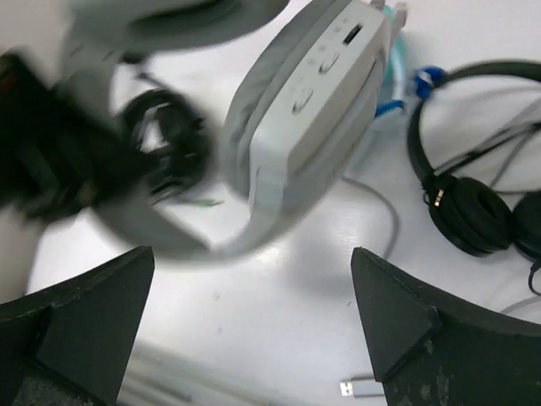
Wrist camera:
Input: Hooking the ear cup @ [526, 215] and towing it rightward across the picture would take it which way, away from the centre or toward the centre?
Output: Away from the centre
Input: Starting from the centre of the picture, which direction leads away from the headphones @ [471, 214], right or left?
Output: Left
